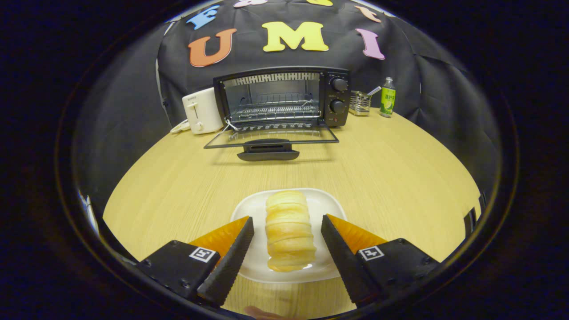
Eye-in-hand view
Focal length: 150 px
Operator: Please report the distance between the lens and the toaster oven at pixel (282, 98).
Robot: Roughly 18.8in.
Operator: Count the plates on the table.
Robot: There is one plate on the table.
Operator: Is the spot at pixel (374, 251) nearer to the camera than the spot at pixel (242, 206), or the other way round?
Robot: The spot at pixel (374, 251).
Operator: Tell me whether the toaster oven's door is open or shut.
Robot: The toaster oven's door is open.
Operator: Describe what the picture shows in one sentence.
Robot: A gripper with two black and orange fingers reaches toward a pale, segmented piece of food, possibly bread, on a white plate, with a black toaster oven, a white appliance and a green bottle farther back on a wooden table.
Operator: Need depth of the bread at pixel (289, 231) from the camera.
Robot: Roughly 4.7in.
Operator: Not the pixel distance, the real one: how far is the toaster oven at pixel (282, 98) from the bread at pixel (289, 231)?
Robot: Roughly 19.8in.
